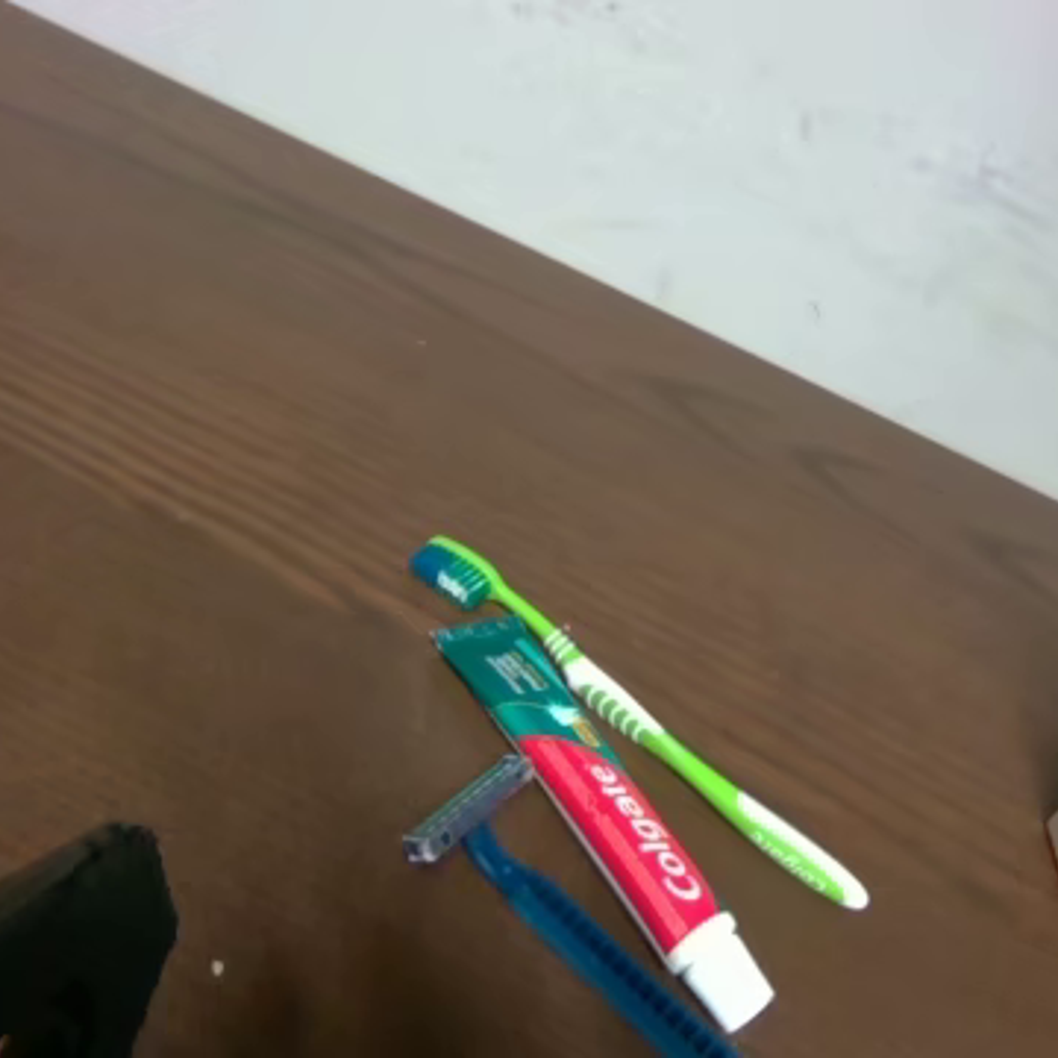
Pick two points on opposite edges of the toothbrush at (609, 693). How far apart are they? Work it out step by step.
Actual size ≈ 18.4 cm
Opposite edges: (425, 547), (868, 900)
Size in pixels = √((868 − 425)² + (900 − 547)²) = 566 px
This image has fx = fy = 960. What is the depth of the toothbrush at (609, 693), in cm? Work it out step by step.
Depth = focal length × actual size / size in pixels = 960 × 18.4 / 566 = 31.2 cm
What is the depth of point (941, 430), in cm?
60.0
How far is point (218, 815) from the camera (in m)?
0.243
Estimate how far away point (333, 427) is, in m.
0.384
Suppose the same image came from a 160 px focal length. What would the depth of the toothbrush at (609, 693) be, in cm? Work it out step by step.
Depth = focal length × actual size / size in pixels = 160 × 18.4 / 566 = 5.2 cm
